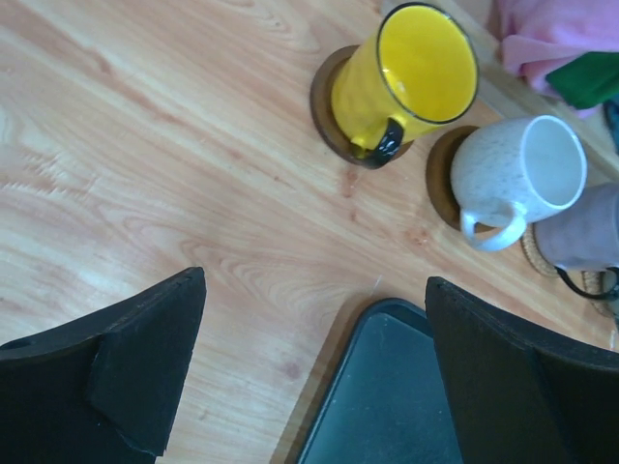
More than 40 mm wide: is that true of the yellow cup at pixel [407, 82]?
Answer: Yes
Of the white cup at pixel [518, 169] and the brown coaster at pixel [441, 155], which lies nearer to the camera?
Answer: The white cup
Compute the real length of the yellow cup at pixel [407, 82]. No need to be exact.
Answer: 114 mm
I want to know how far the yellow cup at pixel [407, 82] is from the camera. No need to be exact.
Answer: 338 mm
